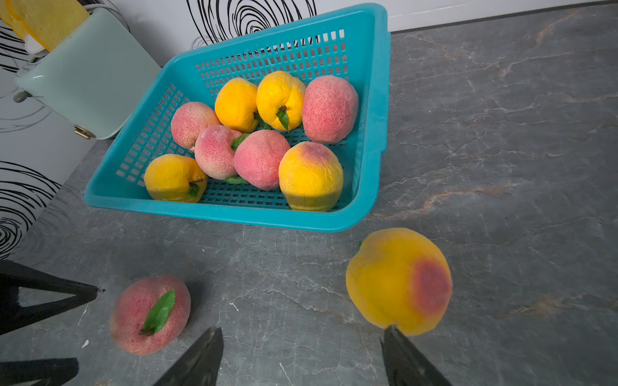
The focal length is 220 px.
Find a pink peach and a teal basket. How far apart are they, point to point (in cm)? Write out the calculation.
Pink peach: at (260, 151), depth ~ 25.6 cm
Teal basket: at (338, 43), depth ~ 28.6 cm
Gap in the image plane ~ 17.0 cm
Depth gap = 28.6 - 25.6 = 3.0 cm
Distance = sqrt(gap in the image plane**2 + depth gap**2) = sqrt(17.0**2 + 3.0**2) = 17.3 cm
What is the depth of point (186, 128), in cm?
32.4
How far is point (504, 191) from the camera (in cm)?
21.9
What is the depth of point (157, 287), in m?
0.236
